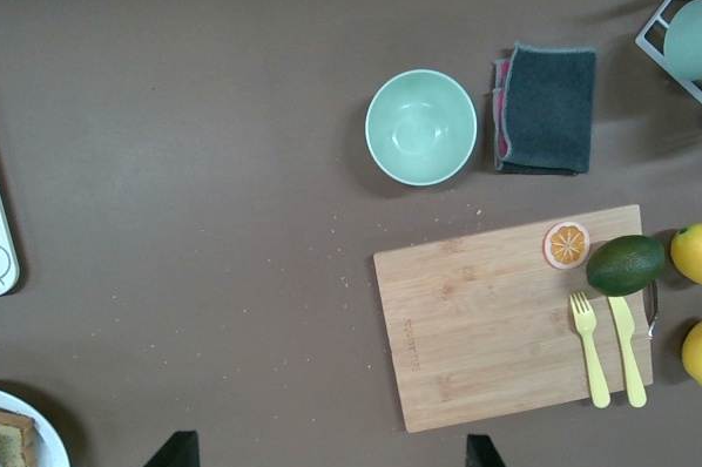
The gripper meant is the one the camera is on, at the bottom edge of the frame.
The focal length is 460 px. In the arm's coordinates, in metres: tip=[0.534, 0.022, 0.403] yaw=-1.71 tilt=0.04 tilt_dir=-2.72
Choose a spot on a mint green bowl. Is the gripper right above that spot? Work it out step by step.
Mint green bowl: pixel (419, 124)
Going straight down, the gripper lands at: (348, 281)
Error right in the image ≈ 0.085 m
Error up in the image ≈ 0.181 m
Image right, in the arm's axes = (cos(yaw), sin(yaw)) = (cos(-1.71), sin(-1.71)) = (-0.139, -0.990)
Image up, in the arm's axes = (-sin(yaw), cos(yaw)) = (0.990, -0.139)
Move = error right · image right + error up · image up = 0.085 · (-0.139, -0.990) + 0.181 · (0.990, -0.139) = (0.167, -0.109) m
Target = tip + move = (0.534, 0.022) + (0.167, -0.109) = (0.701, -0.087) m
Distance to move = √(0.167² + (-0.109)²) = 0.199 m
Lined up (within 0.02 m)? 0.199 ≥ 0.02, so no
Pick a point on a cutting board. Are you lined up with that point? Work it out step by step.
Cutting board: pixel (485, 342)
Going straight down, the gripper lands at: (348, 281)
Error right in the image ≈ 0.169 m
Error up in the image ≈ -0.078 m
Image right, in the arm's axes = (cos(yaw), sin(yaw)) = (cos(-1.71), sin(-1.71)) = (-0.139, -0.990)
Image up, in the arm's axes = (-sin(yaw), cos(yaw)) = (0.990, -0.139)
Move = error right · image right + error up · image up = 0.169 · (-0.139, -0.990) + (-0.078) · (0.990, -0.139) = (-0.101, -0.156) m
Target = tip + move = (0.534, 0.022) + (-0.101, -0.156) = (0.433, -0.134) m
Distance to move = √((-0.101)² + (-0.156)²) = 0.186 m
Lined up (within 0.02 m)? 0.186 ≥ 0.02, so no
